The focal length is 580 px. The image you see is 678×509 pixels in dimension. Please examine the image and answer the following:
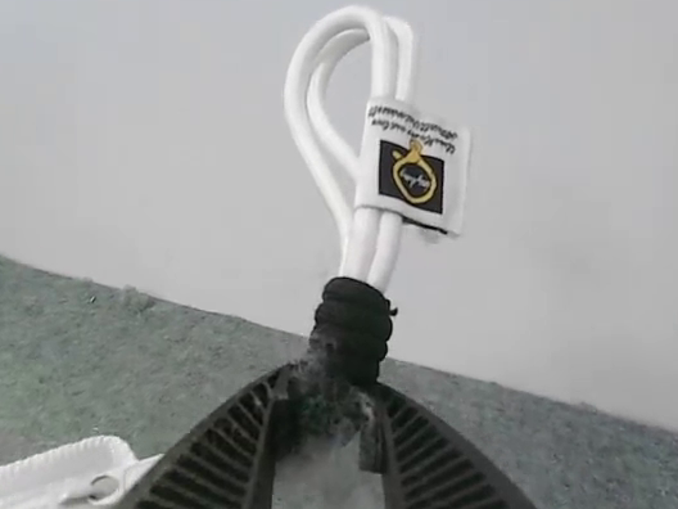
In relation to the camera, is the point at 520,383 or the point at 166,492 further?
the point at 520,383

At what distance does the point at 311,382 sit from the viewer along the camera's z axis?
121 millimetres

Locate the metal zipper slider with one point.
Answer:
(93,487)

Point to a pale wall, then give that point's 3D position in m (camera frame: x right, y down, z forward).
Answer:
(622, 115), at (0.172, -0.085, 0.344)

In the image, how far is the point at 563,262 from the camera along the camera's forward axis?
15.89 inches

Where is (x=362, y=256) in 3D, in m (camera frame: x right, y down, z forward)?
(0.005, 0.000, 0.127)

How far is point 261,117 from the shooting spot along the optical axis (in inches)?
17.10

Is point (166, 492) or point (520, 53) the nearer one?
point (166, 492)

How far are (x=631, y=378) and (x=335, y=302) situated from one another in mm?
387

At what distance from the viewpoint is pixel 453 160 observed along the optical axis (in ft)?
0.44

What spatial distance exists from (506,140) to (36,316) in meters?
0.45

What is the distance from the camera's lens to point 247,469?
0.321ft

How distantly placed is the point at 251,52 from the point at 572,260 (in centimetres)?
26.9

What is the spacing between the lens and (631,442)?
41.2 cm

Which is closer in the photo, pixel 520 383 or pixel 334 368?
pixel 334 368

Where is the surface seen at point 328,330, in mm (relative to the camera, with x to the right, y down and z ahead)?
(-2, 16, 124)

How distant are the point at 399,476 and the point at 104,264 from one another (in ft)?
1.71

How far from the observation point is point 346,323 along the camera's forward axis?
0.404 ft

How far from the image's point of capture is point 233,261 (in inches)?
20.11
